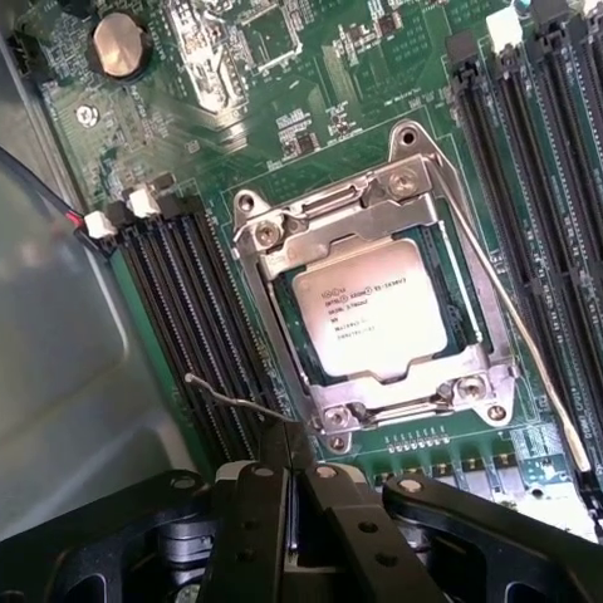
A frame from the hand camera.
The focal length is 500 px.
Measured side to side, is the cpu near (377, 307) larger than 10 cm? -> no
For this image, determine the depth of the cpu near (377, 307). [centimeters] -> 16.2 cm
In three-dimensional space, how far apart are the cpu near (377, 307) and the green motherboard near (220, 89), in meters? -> 0.091 m
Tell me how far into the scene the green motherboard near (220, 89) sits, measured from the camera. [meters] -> 0.168 m
